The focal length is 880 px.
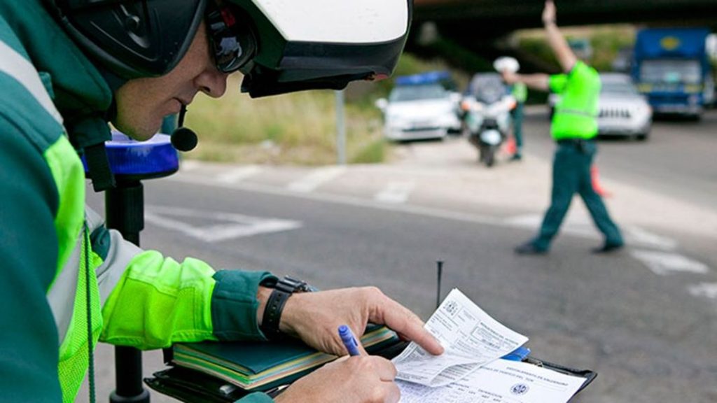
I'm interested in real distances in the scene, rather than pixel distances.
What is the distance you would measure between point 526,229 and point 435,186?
3402 millimetres

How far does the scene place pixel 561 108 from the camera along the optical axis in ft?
26.7

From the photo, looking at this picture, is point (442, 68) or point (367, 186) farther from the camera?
point (442, 68)

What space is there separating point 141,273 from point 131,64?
595 millimetres

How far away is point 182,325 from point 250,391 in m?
0.29

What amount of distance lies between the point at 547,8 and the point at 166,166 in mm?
7178

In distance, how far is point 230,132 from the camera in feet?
62.7

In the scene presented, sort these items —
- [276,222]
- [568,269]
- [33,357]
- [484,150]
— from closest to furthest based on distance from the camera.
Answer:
[33,357], [568,269], [276,222], [484,150]

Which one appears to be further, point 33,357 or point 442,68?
point 442,68

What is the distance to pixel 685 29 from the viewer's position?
25844mm

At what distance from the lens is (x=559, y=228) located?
808 centimetres

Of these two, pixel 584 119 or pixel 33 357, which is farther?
pixel 584 119

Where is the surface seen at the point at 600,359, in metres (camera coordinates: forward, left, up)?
(4.84, -1.34, -0.88)

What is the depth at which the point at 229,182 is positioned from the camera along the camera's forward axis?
12578 mm

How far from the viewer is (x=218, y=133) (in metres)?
19.4

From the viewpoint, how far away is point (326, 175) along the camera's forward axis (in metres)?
13.4

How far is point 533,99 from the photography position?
3928 centimetres

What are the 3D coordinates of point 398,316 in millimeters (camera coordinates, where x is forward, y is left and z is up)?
(1608, -74, -212)

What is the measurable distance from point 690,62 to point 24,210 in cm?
2650

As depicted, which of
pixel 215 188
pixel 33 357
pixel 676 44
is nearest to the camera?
pixel 33 357

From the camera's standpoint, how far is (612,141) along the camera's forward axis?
20.3 m

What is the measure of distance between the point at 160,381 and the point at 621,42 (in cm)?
5585

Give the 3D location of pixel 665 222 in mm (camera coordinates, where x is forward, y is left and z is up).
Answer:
(9586, -3363, -226)
